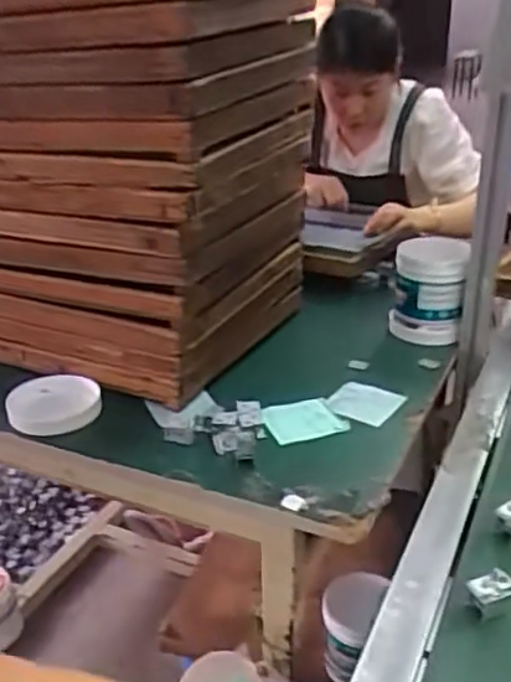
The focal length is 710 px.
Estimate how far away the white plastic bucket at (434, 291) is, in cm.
107.7
